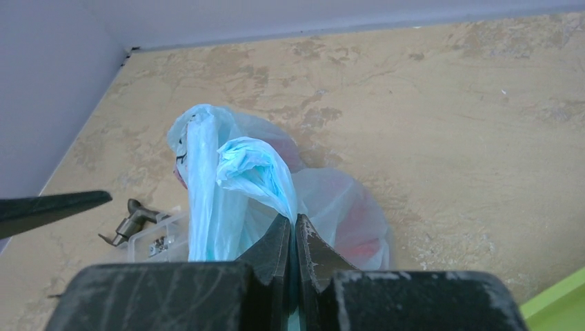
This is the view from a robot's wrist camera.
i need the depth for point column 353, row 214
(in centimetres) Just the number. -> 32.5
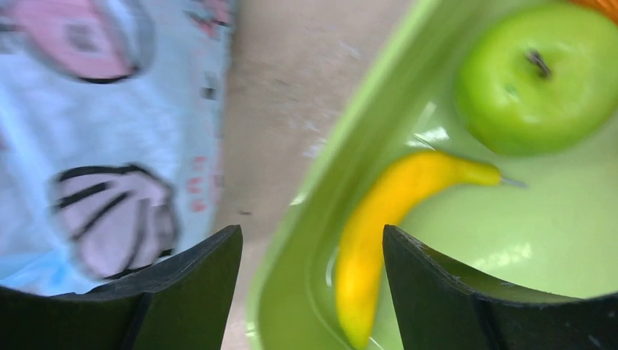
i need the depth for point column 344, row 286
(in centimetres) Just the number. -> 21.3
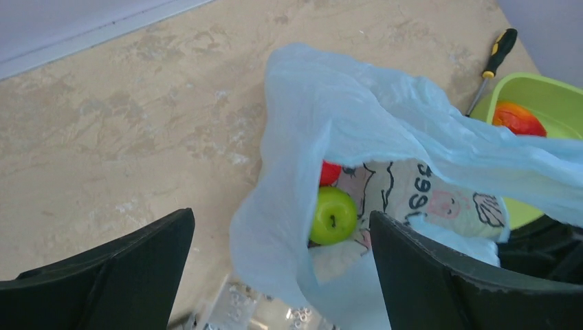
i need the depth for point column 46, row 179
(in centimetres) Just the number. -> 38.3
